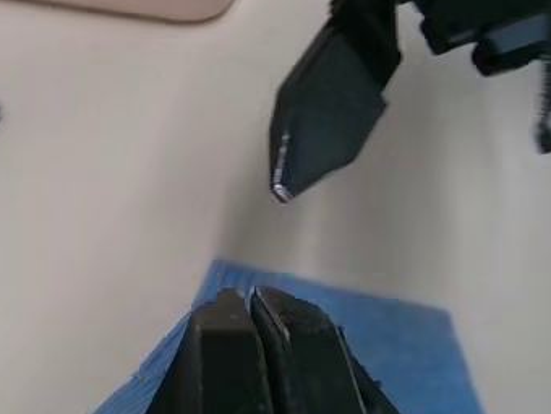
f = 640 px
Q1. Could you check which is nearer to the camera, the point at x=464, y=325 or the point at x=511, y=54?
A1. point at x=511, y=54

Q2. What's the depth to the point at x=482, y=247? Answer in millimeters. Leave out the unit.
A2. 255

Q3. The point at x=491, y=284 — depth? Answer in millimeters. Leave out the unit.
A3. 242

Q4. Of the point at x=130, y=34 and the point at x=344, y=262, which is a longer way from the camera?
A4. point at x=130, y=34

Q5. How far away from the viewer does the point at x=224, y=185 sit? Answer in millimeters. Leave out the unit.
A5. 265

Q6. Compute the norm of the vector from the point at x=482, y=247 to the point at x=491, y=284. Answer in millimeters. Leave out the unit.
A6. 19

